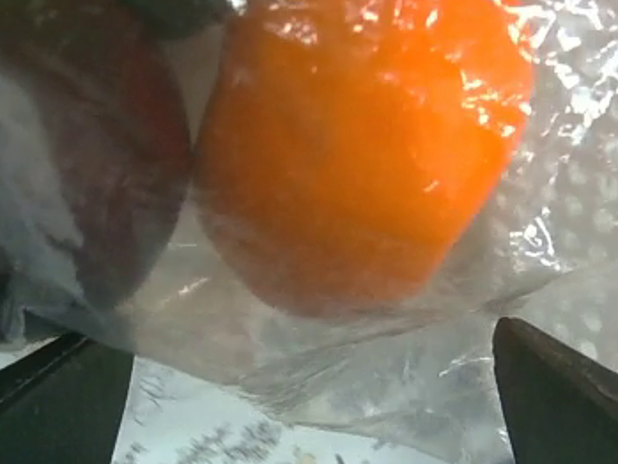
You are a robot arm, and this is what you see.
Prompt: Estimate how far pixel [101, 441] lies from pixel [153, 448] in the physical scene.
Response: 102 mm.

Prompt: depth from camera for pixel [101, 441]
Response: 130 mm.

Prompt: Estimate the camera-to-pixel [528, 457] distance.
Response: 127 mm.

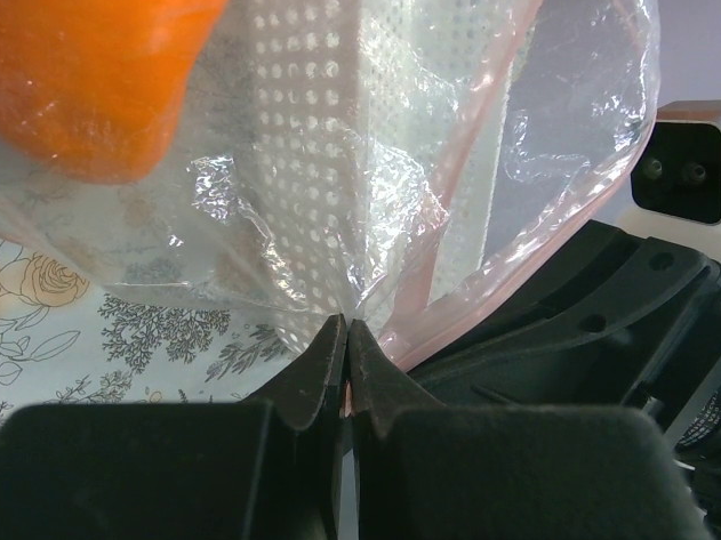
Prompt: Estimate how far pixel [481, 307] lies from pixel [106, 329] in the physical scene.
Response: 167 mm.

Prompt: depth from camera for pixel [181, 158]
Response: 216 mm.

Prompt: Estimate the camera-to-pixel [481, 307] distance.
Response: 178 mm.

